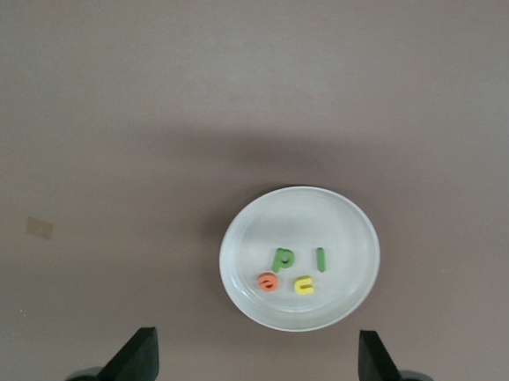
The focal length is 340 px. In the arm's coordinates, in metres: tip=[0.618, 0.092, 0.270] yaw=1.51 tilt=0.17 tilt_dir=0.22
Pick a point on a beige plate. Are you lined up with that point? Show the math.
Beige plate: pixel (291, 220)
Where the gripper would land: (262, 204)
Error right in the image ~ 0.036 m
Error up in the image ~ -0.025 m
Image right, in the arm's axes = (cos(yaw), sin(yaw)) = (cos(1.51), sin(1.51)) = (0.061, 0.998)
Image up, in the arm's axes = (-sin(yaw), cos(yaw)) = (-0.998, 0.061)
Move = error right * image right + error up * image up = 0.036 * (0.061, 0.998) + (-0.025) * (-0.998, 0.061) = (0.027, 0.034) m
Goal = tip + move = (0.618, 0.092) + (0.027, 0.034) = (0.645, 0.126) m
Length of the move = sqrt(0.027**2 + 0.034**2) = 0.043 m
Lined up (within 0.02 m)? 0.043 >= 0.02, so no
